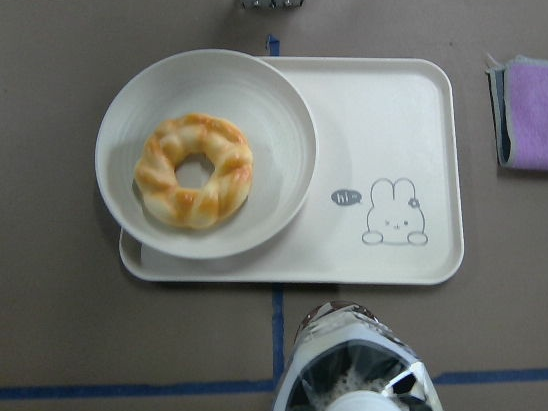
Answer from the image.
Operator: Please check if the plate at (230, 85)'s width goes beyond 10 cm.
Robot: Yes.
